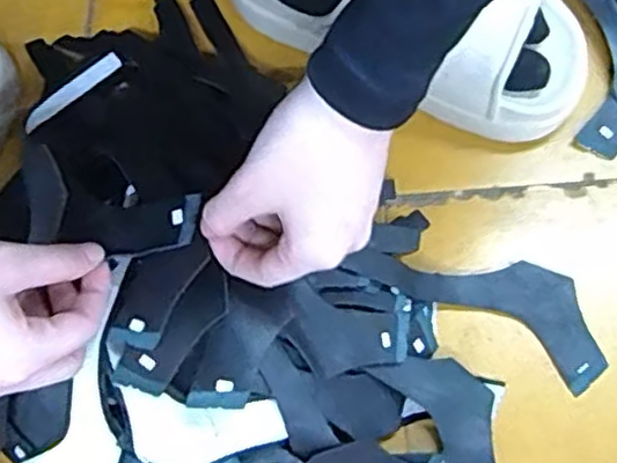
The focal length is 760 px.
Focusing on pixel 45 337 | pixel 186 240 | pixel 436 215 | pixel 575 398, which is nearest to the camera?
pixel 45 337

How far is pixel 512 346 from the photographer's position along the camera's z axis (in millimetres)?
448

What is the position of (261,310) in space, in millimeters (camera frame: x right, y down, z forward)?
(-24, 41, 395)

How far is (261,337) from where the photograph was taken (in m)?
0.39

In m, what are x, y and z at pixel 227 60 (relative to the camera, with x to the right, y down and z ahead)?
(-0.054, -0.115, 0.509)

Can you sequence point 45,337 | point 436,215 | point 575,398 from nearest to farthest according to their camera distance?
point 45,337 < point 575,398 < point 436,215

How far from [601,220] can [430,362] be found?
0.14m

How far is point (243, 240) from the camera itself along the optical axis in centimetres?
39.0

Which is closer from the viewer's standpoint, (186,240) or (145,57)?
(186,240)

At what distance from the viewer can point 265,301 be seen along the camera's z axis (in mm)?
397

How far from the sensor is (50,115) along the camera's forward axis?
1.538ft

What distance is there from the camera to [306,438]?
1.323ft

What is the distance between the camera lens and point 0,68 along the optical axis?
0.51 m

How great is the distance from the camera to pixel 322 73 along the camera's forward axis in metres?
0.31

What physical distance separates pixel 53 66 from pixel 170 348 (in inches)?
9.64

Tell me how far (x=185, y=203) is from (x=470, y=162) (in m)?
0.19

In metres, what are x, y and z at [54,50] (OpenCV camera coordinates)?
(-0.176, -0.126, 0.535)

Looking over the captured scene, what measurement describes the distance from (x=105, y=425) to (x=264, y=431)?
0.08 meters

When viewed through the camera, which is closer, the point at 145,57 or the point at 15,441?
the point at 15,441

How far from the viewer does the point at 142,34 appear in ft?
1.74

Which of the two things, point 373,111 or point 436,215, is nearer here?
point 373,111

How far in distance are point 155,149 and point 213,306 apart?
11.4cm

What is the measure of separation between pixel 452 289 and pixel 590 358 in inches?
3.53
